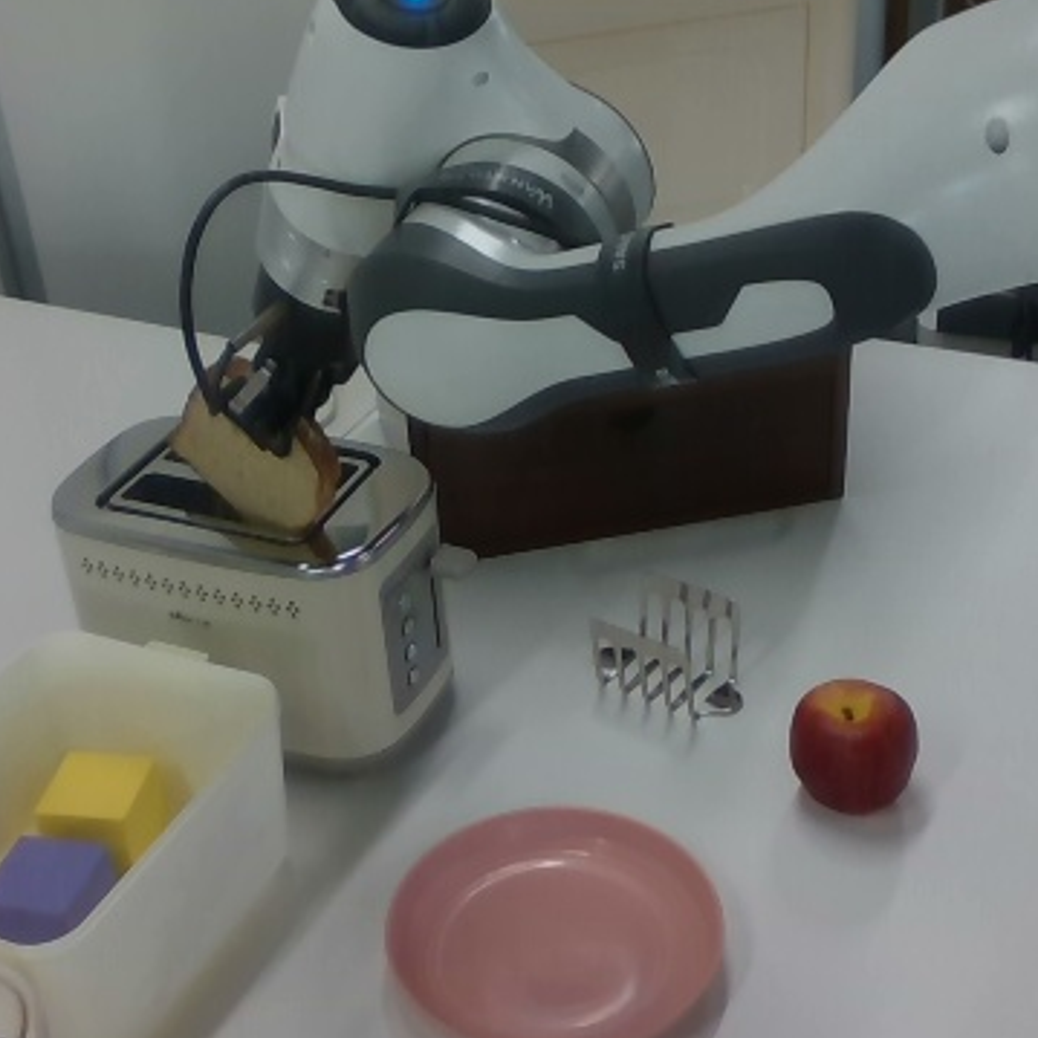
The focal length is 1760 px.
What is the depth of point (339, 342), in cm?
93.0
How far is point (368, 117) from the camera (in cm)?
78.5
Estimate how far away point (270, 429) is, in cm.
99.7
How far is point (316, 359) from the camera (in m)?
0.94
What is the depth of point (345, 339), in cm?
92.9
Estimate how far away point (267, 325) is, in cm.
94.0
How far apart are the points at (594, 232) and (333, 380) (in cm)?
26.8
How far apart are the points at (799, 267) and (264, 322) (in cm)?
35.4
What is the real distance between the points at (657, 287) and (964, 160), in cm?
12.4
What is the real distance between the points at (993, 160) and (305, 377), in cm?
43.6
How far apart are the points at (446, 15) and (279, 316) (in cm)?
21.5
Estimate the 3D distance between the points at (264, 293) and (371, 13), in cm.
20.3
